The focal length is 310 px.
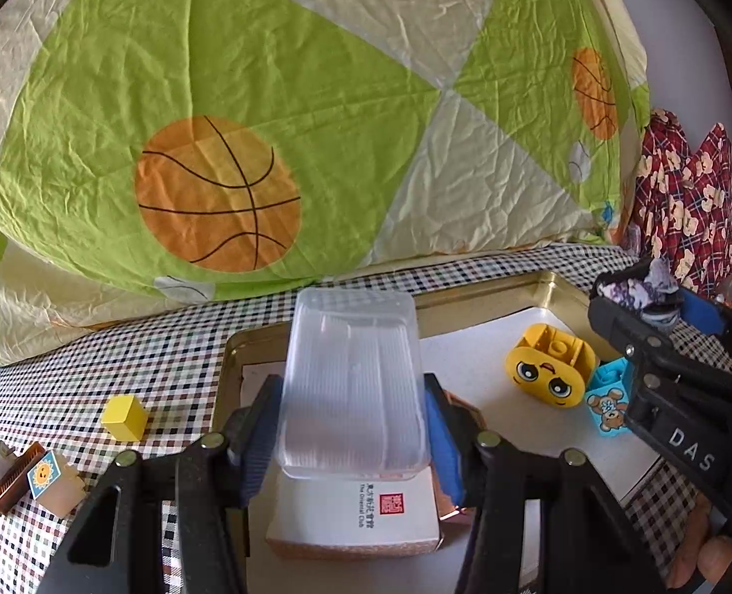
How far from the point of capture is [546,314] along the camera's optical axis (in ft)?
0.851

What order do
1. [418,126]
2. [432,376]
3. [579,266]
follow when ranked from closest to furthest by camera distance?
[432,376] → [418,126] → [579,266]

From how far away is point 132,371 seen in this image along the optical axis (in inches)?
9.16

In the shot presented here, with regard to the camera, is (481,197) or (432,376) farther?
(481,197)

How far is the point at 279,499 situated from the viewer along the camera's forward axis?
11.5 centimetres

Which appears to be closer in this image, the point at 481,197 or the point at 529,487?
the point at 529,487

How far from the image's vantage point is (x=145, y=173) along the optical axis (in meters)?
0.205

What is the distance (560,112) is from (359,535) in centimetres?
49.1

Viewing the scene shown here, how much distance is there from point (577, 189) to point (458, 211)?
233mm

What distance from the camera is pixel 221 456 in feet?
0.214

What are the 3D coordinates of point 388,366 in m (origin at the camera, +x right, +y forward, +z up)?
(0.008, 0.111, -0.026)

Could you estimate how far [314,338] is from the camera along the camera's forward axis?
118 millimetres

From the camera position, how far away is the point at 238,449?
2.66 inches

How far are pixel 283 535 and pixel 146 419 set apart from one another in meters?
0.165

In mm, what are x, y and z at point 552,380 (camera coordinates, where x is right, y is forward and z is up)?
(122, 167, -53)

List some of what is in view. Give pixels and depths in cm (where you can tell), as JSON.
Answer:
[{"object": "checked cloth", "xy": [169, 357], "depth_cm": 25.1}, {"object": "gold tray", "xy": [549, 287], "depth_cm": 25.3}, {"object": "clear plastic box", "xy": [352, 382]}]

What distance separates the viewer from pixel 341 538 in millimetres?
99

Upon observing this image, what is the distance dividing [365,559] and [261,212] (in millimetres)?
275
